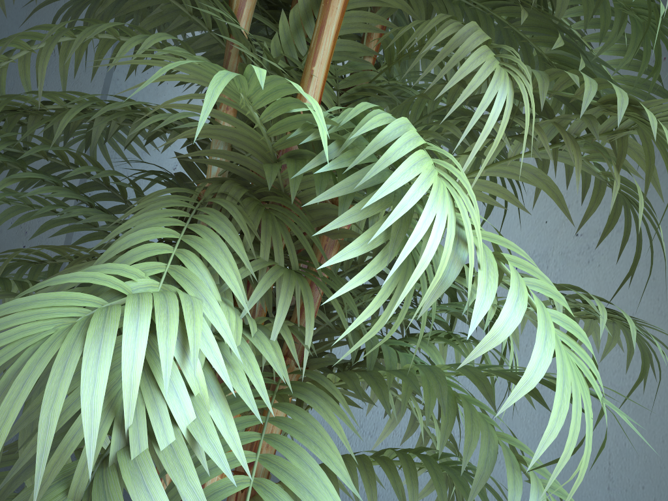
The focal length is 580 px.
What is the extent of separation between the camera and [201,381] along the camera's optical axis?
0.34 metres

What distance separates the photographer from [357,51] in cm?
67

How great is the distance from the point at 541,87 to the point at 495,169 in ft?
0.41

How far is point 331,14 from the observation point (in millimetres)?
586

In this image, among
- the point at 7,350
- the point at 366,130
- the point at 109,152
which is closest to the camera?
the point at 7,350

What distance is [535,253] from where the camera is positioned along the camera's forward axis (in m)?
1.54

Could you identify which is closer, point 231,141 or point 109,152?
point 231,141

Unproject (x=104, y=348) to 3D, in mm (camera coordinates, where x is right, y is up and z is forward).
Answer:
(-117, -50, 294)

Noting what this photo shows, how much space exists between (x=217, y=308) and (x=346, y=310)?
18 cm

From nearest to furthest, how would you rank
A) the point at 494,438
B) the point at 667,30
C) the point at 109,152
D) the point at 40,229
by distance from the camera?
the point at 494,438 < the point at 667,30 < the point at 40,229 < the point at 109,152

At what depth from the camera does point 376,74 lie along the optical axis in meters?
0.72

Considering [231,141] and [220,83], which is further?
[231,141]

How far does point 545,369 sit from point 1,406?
12.0 inches

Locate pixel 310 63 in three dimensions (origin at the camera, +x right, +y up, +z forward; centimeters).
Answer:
(-2, 19, 59)

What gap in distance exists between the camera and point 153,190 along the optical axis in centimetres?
209

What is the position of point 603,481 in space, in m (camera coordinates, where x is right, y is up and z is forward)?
(0.66, -0.56, 1.41)

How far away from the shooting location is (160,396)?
32cm

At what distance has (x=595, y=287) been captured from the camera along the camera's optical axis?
1.48 meters

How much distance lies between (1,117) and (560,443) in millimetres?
1395

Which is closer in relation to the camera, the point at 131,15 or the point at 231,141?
the point at 231,141

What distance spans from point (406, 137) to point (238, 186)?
8.3 inches

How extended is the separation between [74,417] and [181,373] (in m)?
0.06

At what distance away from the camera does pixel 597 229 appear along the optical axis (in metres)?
1.50
